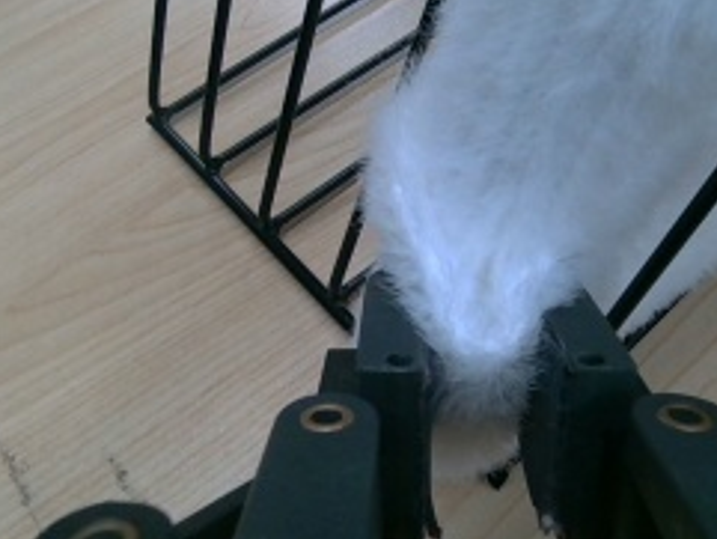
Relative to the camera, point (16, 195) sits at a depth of 20.8 cm.
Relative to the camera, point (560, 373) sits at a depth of 7.4 cm.
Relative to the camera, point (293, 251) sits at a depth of 18.9 cm.
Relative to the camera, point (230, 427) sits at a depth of 16.5 cm.
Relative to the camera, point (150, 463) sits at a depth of 16.2 cm.
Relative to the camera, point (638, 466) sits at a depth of 6.5 cm.
